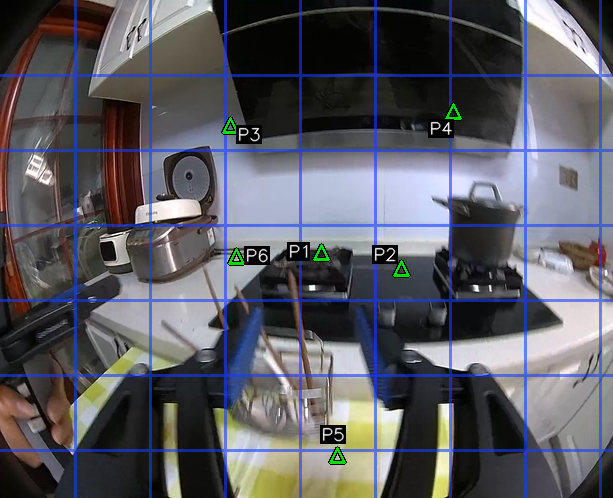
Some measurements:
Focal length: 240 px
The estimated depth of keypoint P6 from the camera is 88.1 centimetres.
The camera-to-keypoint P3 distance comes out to 81.6 centimetres.
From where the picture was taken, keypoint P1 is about 65.5 centimetres away.
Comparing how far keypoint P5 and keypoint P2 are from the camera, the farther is keypoint P2.
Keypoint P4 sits 51.5 centimetres from the camera.
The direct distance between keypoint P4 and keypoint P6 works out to 91.1 centimetres.
